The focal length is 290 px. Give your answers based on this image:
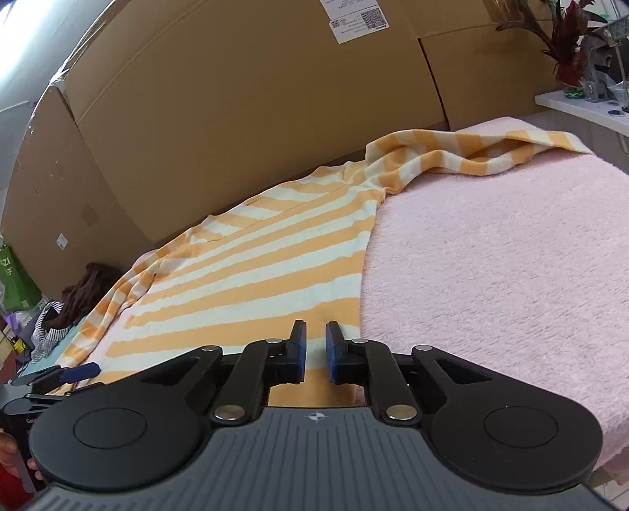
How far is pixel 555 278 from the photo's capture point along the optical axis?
0.123 m

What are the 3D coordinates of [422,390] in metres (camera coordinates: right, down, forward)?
(0.030, 0.040, 0.075)

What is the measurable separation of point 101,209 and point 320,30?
24.38 inches

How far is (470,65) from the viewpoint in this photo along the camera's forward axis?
0.319 m

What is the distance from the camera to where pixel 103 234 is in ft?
2.006

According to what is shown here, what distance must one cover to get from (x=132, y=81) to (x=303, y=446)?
0.589 m

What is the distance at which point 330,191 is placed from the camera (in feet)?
1.187

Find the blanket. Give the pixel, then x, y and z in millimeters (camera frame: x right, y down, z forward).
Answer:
[491, 255], at (110, 2, 163)

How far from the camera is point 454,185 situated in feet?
0.809

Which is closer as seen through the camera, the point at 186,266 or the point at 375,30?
the point at 375,30

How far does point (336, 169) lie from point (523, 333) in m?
0.372

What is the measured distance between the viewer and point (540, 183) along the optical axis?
187 millimetres

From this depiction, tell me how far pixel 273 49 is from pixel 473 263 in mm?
390

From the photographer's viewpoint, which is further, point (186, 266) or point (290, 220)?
point (186, 266)

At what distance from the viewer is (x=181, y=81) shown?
388 millimetres

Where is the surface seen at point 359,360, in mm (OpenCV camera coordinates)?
(13, 36, 92)

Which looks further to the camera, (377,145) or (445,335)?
(377,145)

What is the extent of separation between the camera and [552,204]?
0.164 m
